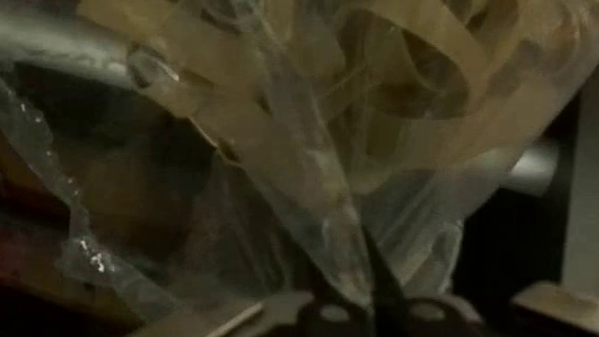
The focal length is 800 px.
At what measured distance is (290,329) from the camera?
12.5 centimetres

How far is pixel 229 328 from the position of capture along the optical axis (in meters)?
0.122

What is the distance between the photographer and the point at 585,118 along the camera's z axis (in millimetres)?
460

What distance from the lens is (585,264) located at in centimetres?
41.1
